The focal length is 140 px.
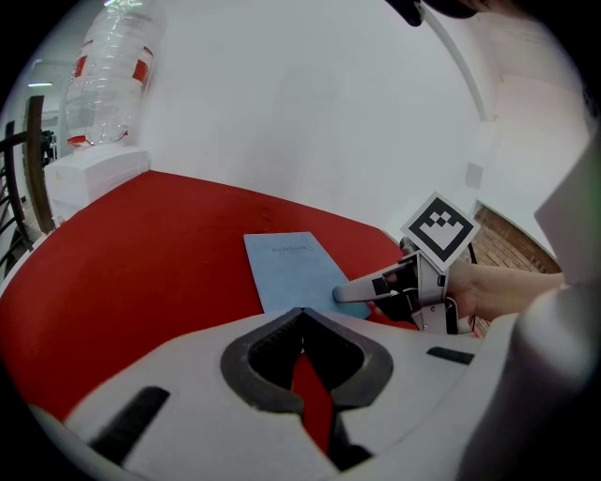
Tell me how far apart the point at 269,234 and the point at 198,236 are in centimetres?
13.1

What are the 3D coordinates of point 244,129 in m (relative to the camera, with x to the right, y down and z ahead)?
(-0.188, -0.368, 0.381)

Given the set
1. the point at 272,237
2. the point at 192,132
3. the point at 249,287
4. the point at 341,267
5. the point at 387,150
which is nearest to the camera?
the point at 249,287

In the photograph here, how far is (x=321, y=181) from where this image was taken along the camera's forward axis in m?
0.556

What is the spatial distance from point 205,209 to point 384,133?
0.735 m

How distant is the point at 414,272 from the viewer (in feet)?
0.443

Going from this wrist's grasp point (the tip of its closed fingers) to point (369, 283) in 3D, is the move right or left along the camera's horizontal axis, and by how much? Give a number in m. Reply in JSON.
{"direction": "right", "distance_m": 0.079}

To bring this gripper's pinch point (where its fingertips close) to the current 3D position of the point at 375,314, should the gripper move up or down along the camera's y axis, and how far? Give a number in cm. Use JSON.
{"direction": "down", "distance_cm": 7.8}

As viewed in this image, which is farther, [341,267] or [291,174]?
[291,174]

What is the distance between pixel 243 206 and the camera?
373mm

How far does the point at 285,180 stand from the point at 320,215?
0.630 ft

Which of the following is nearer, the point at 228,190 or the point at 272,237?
the point at 272,237

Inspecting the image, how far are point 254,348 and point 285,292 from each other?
0.126 m

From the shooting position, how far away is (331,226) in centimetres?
49.5

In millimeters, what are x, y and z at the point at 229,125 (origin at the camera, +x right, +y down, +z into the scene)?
(-235, -377, 361)

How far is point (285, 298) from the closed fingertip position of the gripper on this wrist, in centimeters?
7.2

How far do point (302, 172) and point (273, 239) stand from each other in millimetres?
363

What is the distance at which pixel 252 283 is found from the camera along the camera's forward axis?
18.7 cm

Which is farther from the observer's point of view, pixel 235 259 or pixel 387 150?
pixel 387 150

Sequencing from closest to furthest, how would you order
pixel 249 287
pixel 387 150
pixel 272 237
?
pixel 249 287 → pixel 272 237 → pixel 387 150

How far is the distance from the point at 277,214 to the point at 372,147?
51.0 centimetres

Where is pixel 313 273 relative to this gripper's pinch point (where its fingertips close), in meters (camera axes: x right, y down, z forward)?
(0.011, 0.001, 0.112)

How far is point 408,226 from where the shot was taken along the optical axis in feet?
0.439

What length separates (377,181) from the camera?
0.614 m

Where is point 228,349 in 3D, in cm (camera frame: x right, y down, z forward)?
(-3.3, 5.0, 5.0)

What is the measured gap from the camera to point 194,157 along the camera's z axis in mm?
382

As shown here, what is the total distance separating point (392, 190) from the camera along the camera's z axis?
66.3 centimetres
